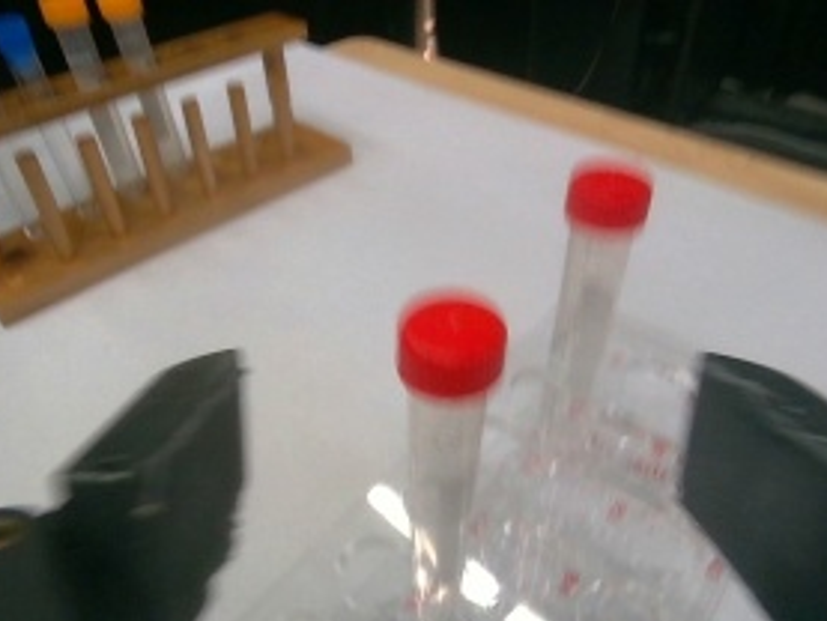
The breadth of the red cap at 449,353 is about 2 cm.
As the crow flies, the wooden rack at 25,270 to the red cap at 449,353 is 31 cm.
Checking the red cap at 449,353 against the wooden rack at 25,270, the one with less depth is the red cap.
